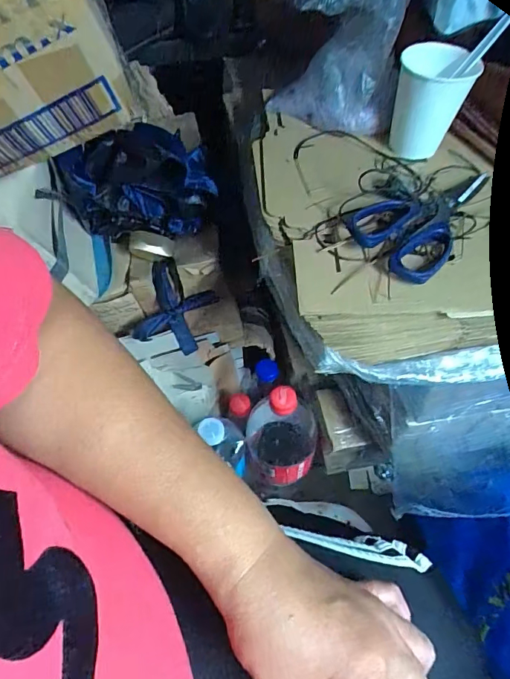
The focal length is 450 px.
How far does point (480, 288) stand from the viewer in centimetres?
37.3

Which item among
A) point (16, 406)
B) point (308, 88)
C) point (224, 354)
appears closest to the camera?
point (16, 406)

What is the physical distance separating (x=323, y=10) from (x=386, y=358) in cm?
34.4

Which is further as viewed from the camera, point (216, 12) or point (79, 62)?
point (216, 12)

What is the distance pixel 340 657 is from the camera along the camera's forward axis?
213 millimetres

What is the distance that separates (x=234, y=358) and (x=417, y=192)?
1.095ft

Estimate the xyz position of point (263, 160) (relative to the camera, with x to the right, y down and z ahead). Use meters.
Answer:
(0.009, -0.186, 0.465)

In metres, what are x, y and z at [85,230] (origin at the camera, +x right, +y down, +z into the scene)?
(-0.208, -0.134, 0.554)

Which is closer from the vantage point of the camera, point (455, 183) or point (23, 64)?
point (23, 64)

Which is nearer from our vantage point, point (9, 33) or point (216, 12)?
point (9, 33)

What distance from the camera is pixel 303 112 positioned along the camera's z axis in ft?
1.64

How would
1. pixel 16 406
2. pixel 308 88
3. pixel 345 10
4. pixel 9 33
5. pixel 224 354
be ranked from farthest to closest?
pixel 224 354 > pixel 308 88 > pixel 345 10 > pixel 9 33 > pixel 16 406

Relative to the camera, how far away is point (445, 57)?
434 millimetres

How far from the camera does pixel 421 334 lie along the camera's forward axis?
380 millimetres

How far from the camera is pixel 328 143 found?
1.569 ft

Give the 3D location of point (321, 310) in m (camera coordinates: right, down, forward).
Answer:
(0.055, -0.024, 0.369)

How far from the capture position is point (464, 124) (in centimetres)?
46.4

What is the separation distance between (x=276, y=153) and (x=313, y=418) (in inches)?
13.05

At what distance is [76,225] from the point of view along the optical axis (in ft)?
1.78

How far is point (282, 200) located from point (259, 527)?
0.30 m

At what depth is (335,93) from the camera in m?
0.47

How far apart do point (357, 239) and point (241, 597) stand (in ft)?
0.98
